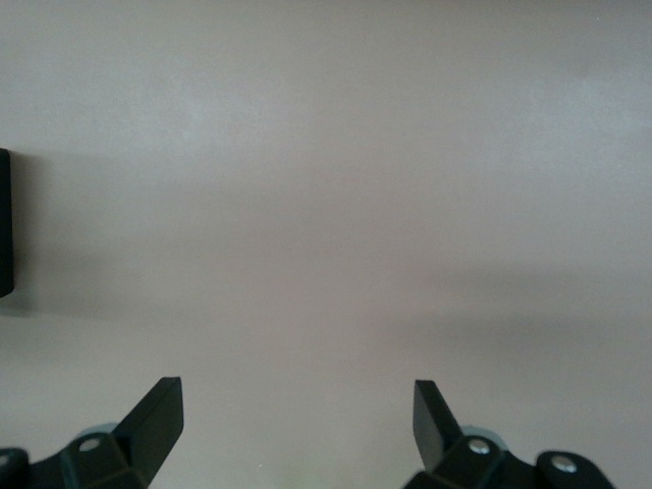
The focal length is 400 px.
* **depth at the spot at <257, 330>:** 60.8cm
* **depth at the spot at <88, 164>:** 57.2cm
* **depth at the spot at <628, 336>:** 58.2cm
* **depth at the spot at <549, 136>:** 53.5cm
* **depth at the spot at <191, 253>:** 59.0cm
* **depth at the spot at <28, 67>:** 55.1cm
